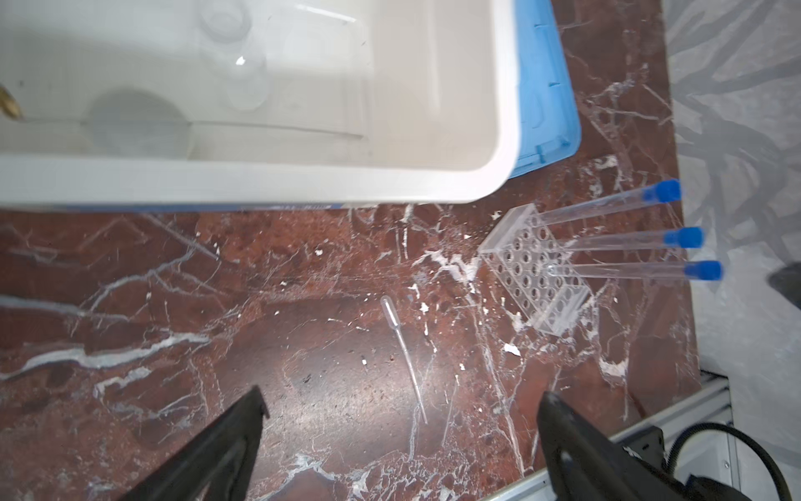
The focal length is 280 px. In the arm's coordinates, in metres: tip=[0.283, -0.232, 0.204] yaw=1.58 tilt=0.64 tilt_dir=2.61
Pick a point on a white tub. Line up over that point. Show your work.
White tub: pixel (357, 65)
Where the gripper would land: (324, 320)
Gap right in the picture ≈ 0.028 m
Gap up in the picture ≈ 0.246 m
Picture right, in the arm's axes = (cos(yaw), sin(yaw)) = (cos(1.58), sin(1.58)) = (-0.009, 1.000)
Picture up, in the arm's axes = (-sin(yaw), cos(yaw)) = (-1.000, -0.009)
Move = gap right × picture right + gap up × picture up = 0.028 × (-0.009, 1.000) + 0.246 × (-1.000, -0.009) = (-0.246, 0.026) m
New position = tip + move = (0.283, -0.232) + (-0.246, 0.026) = (0.037, -0.206) m
Length of the move = √((-0.246)² + 0.026²) = 0.247 m
Already lined up (within 0.02 m)? 0.247 ≥ 0.02, so no
